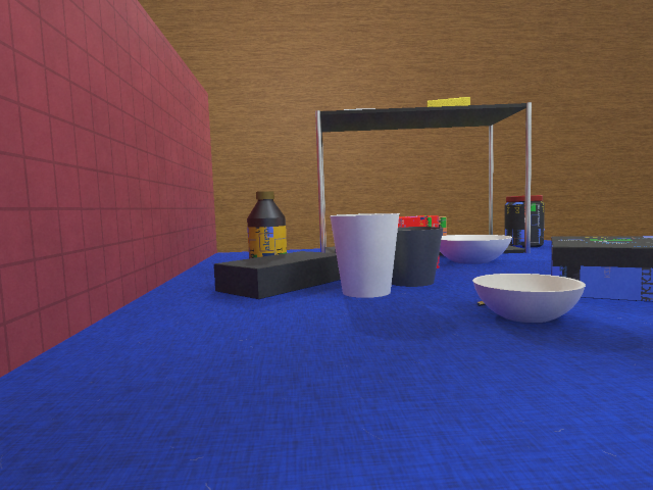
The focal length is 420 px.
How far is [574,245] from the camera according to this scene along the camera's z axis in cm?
49.1

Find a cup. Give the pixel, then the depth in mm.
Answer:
(416, 255), 565 mm

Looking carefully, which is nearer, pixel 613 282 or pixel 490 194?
pixel 613 282

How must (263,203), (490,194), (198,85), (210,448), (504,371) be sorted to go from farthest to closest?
1. (490,194)
2. (198,85)
3. (263,203)
4. (504,371)
5. (210,448)

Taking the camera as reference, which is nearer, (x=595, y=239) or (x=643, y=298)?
(x=643, y=298)

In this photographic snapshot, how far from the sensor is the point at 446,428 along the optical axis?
0.696 feet

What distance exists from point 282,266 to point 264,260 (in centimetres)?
5.4

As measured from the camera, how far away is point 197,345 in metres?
0.36

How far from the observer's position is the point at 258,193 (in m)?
0.69

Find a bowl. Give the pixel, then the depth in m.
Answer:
(473,248), 0.735 m

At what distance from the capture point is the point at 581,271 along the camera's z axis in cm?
47.7

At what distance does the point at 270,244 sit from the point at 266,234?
0.02 meters

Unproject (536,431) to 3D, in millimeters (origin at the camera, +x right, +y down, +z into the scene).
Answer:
(104, 92, 206)

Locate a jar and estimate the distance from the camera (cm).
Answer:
(517, 221), 99.8 cm

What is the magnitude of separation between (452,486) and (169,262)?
0.64 meters

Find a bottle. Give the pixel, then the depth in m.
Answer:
(266,228), 0.672 m

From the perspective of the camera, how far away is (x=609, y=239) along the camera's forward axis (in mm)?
548

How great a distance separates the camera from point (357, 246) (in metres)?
0.51

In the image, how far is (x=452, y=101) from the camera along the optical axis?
0.97 meters

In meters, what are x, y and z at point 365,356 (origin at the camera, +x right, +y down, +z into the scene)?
(0.030, 0.085, 0.316)

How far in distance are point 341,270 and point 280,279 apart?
8.5 centimetres
